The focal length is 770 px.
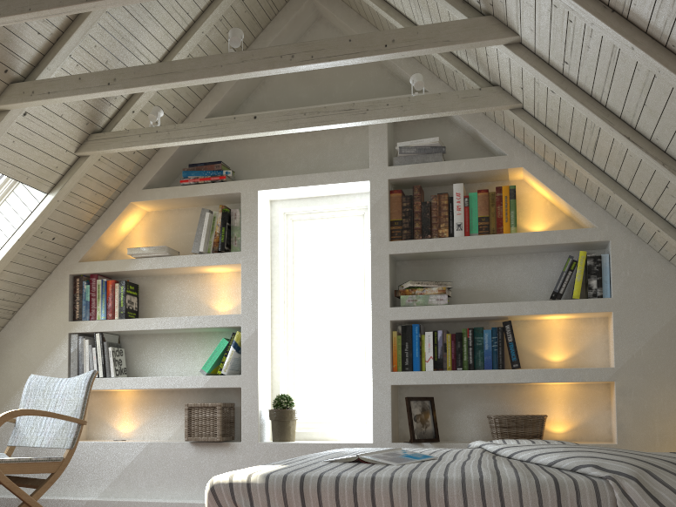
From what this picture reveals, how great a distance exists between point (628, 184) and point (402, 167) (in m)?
1.18

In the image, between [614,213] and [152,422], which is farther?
[152,422]

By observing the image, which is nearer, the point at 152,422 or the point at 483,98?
the point at 483,98

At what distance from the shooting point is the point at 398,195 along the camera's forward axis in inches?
156

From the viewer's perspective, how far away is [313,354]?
424cm

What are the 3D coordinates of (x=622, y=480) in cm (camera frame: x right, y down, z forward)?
(64, 51, 170)

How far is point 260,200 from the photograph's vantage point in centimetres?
413

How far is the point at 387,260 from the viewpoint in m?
3.87

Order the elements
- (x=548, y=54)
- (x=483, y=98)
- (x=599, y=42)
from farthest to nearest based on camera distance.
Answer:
(x=483, y=98) → (x=548, y=54) → (x=599, y=42)

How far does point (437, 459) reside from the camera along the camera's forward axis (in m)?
2.24

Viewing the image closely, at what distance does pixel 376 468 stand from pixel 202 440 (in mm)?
2034

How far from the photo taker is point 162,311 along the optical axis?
434cm

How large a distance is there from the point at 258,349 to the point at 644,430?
6.22 ft

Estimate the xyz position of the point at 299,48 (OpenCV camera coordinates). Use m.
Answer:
(-0.14, -0.74, 2.93)

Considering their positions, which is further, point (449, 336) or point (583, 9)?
point (449, 336)

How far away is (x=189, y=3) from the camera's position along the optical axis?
12.2 feet

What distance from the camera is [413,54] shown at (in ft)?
9.35

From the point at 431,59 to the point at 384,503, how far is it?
8.30 feet

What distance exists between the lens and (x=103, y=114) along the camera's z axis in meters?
3.78

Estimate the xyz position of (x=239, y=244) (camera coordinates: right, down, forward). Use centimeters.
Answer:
(-53, -5, 411)

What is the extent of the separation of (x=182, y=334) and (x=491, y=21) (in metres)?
2.41

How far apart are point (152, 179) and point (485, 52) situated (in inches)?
79.2

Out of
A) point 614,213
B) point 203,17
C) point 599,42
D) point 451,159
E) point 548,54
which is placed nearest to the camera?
point 599,42
